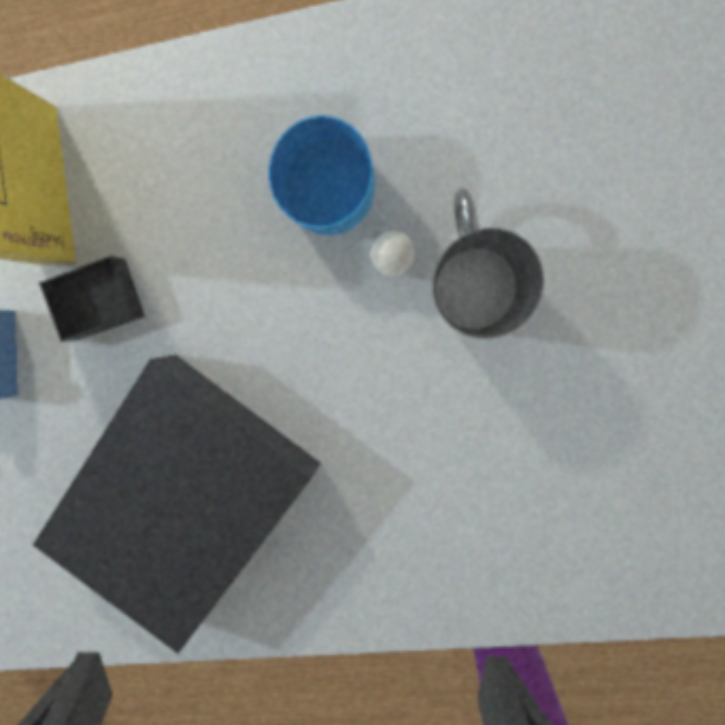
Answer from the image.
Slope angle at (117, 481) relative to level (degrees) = 0
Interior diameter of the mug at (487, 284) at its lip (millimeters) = 70
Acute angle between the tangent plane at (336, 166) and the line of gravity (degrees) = 90
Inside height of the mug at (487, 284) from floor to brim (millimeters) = 70
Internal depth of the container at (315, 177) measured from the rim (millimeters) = 44
